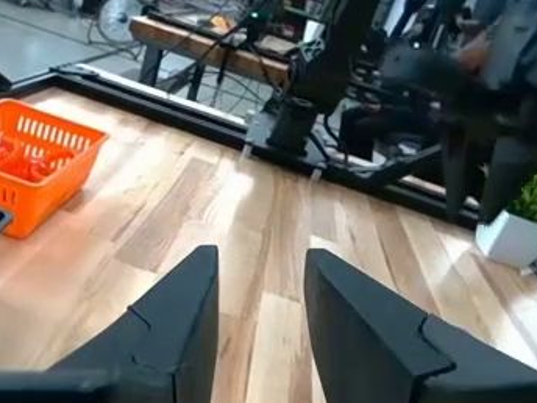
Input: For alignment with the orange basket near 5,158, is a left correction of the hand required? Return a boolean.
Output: True
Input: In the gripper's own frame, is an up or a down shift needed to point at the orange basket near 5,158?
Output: down
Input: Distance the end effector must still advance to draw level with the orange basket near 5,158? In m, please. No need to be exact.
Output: 0.34
